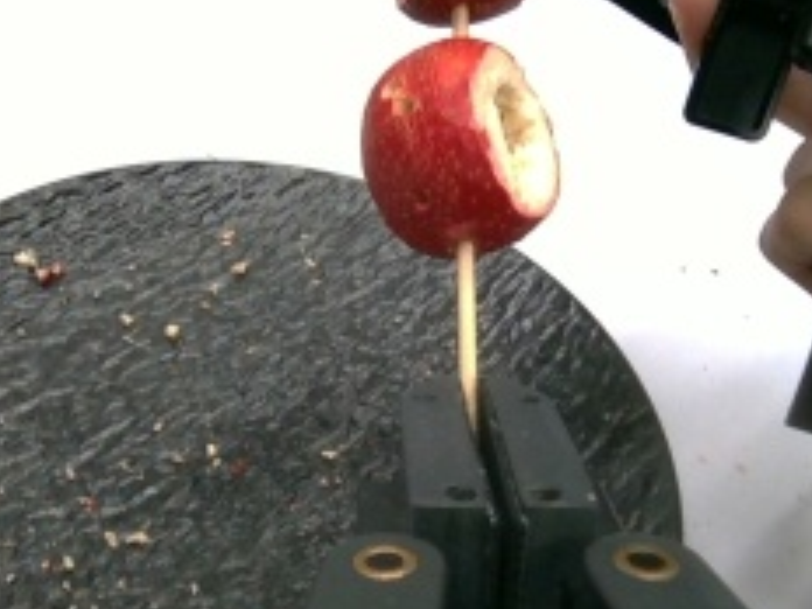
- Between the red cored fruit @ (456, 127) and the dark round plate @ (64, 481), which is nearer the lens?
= red cored fruit
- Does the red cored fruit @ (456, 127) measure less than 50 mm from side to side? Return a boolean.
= true
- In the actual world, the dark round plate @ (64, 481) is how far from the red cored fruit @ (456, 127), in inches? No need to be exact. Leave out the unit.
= 5
